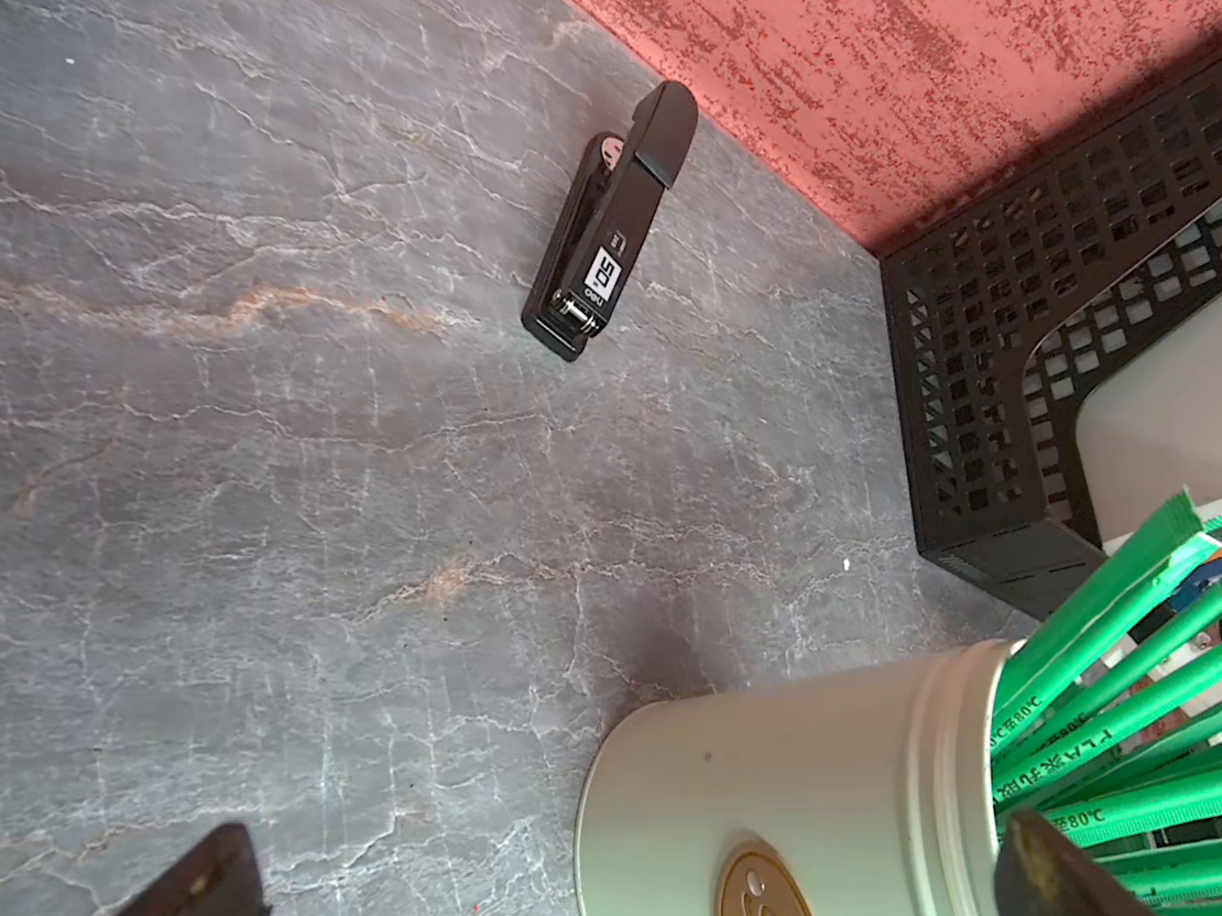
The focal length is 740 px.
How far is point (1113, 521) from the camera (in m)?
0.51
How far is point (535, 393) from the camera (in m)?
0.33
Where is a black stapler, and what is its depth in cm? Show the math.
Pixel: (624, 171)
Edge pixels: (545, 343), (668, 82)
Span in the image = sqrt((668 - 545)^2 + (343 - 82)^2) = 289 px
Real span ≈ 14.4 cm
Depth = focal length * real span / span in the image = 740 * 14.4 / 289 = 36.9 cm
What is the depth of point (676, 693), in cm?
32.9
